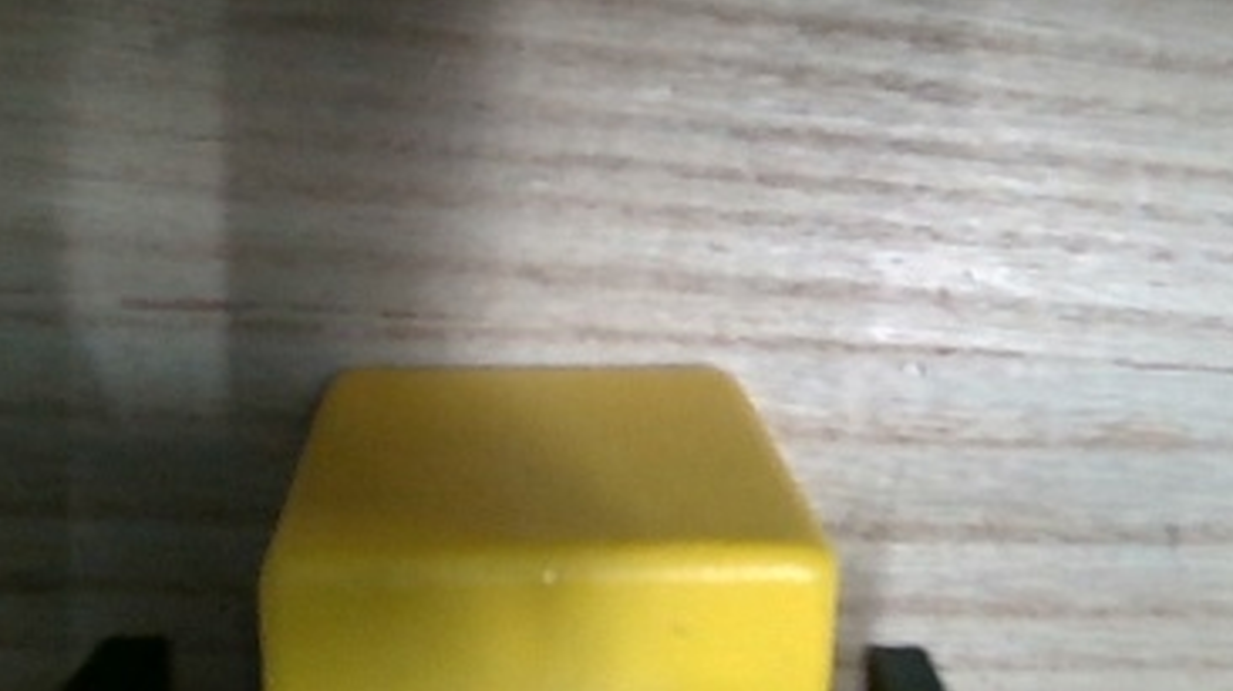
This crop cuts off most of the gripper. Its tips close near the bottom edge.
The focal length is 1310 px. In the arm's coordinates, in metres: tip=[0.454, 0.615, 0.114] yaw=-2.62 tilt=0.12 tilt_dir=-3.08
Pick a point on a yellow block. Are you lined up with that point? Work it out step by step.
Yellow block: pixel (547, 682)
Where the gripper would land: (528, 689)
Offset right in the image ≈ 0.000 m
Offset up in the image ≈ 0.026 m
Image right, in the arm's axes = (cos(yaw), sin(yaw)) = (cos(-2.62), sin(-2.62)) = (-0.867, -0.498)
Image up, in the arm's axes = (-sin(yaw), cos(yaw)) = (0.498, -0.867)
Move = offset right × image right + offset up × image up = 0.000 × (-0.867, -0.498) + 0.026 × (0.498, -0.867) = (0.013, -0.023) m
New position = tip + move = (0.454, 0.615) + (0.013, -0.023) = (0.467, 0.592) m
Length of the move = √(0.013² + (-0.023)²) = 0.026 m
Lined up (within 0.02 m)? 0.026 ≥ 0.02, so no
